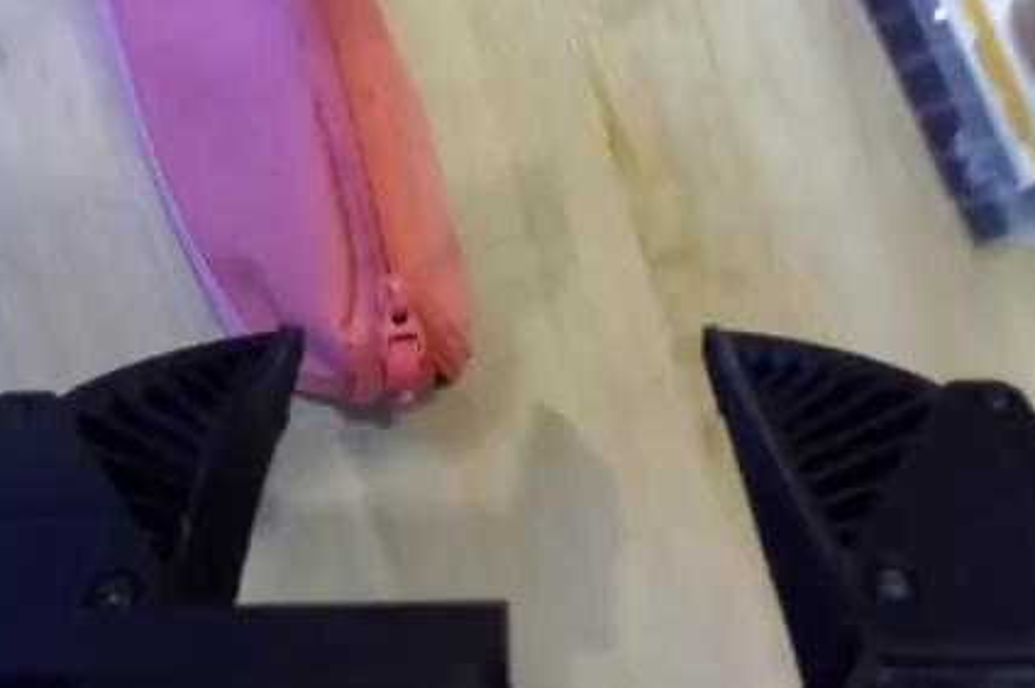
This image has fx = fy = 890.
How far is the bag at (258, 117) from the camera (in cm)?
27.1
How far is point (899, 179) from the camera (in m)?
0.419
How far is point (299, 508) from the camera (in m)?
0.310
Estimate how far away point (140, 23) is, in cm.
27.2
